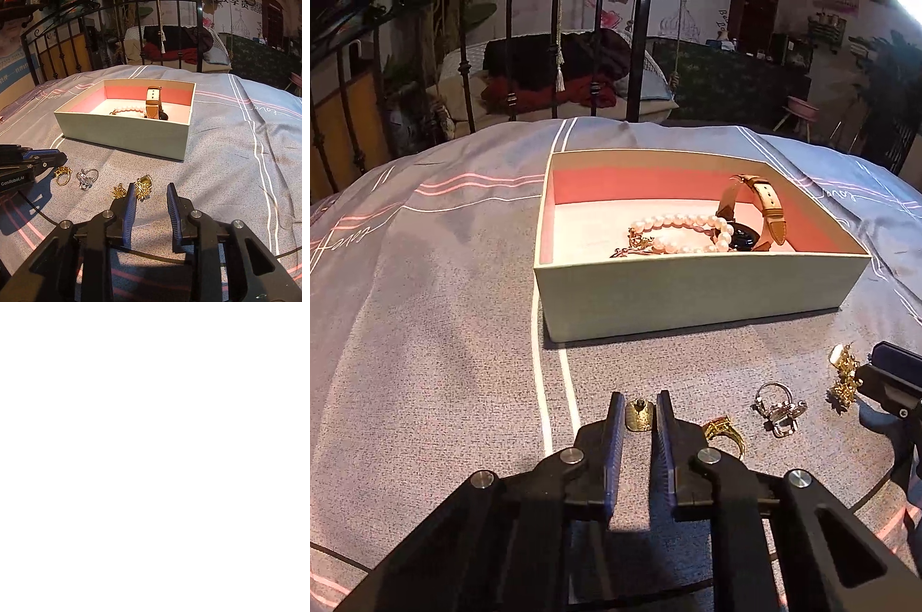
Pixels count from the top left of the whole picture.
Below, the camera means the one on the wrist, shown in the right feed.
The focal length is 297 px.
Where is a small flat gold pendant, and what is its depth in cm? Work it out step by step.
Pixel: (640, 416)
Endpoints: (640, 398), (640, 432)
Size in pixels = 432 - 398 = 34 px
Physical size ≈ 1.5 cm
Distance from the camera = focal length * physical size / size in pixels = 297 * 1.5 / 34 = 13.1 cm
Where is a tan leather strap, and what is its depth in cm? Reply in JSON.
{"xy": [769, 212], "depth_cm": 16.8}
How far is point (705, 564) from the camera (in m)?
0.082
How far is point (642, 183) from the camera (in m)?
0.233
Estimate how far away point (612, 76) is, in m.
1.056
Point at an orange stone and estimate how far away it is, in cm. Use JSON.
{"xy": [723, 430], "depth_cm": 12.0}
